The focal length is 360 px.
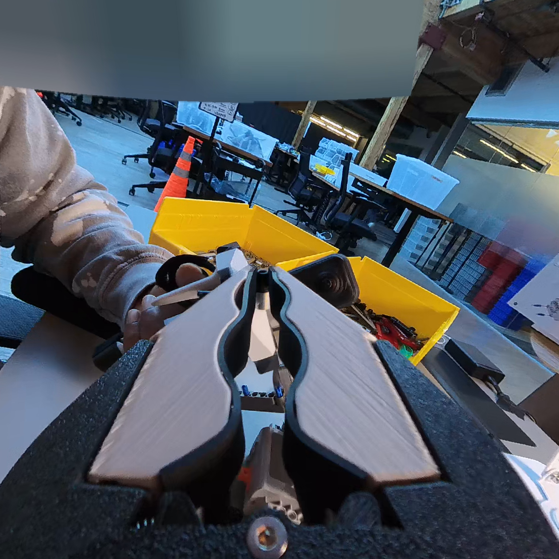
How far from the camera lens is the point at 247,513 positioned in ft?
0.785

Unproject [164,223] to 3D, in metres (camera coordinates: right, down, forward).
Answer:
(-0.181, -0.083, 0.560)

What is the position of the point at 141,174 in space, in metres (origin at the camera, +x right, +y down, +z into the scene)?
(-1.447, -1.061, 3.755)

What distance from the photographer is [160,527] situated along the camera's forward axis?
0.172 ft

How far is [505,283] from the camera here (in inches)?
192.54

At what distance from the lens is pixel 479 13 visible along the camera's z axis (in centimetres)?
463.5

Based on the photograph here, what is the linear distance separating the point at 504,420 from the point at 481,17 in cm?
558.1

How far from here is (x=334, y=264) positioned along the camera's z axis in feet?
0.961

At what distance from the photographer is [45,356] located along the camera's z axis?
0.303m

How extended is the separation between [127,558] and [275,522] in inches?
0.84

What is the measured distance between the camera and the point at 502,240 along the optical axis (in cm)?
486.9

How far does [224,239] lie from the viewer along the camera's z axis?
28.53 inches

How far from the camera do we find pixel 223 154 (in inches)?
109.25

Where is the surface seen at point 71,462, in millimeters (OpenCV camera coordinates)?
(-39, 34, 62)
